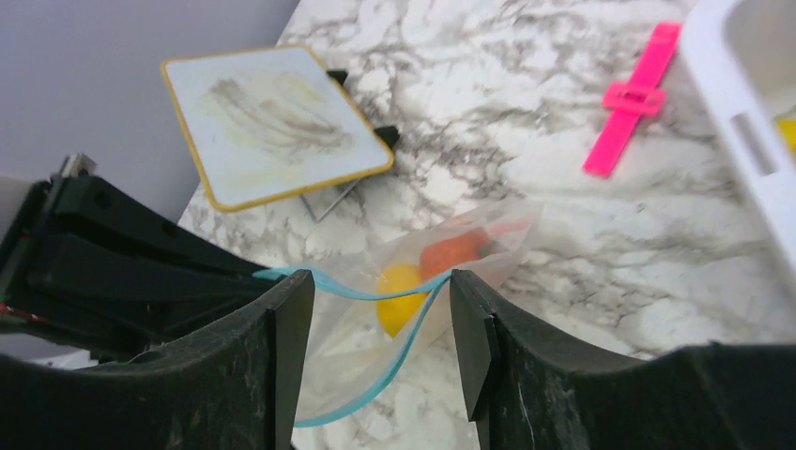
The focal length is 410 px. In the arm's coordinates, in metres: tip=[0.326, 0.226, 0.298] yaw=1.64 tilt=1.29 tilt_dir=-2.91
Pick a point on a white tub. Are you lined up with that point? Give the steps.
White tub: pixel (739, 32)
Going straight down, the gripper lands at: (535, 340)
Gap right in the image ≈ 0.171 m
Gap up in the image ≈ 0.165 m
Image right, in the arm's axes = (cos(yaw), sin(yaw)) = (cos(1.64), sin(1.64)) = (-0.069, 0.998)
Image up, in the arm's axes = (-sin(yaw), cos(yaw)) = (-0.998, -0.069)
Move = gap right · image right + gap up · image up = 0.171 · (-0.069, 0.998) + 0.165 · (-0.998, -0.069) = (-0.176, 0.159) m
Goal = tip + move = (0.326, 0.226) + (-0.176, 0.159) = (0.150, 0.385) m
Length of the move = √((-0.176)² + 0.159²) = 0.237 m
Lined up (within 0.02 m)? 0.237 ≥ 0.02, so no
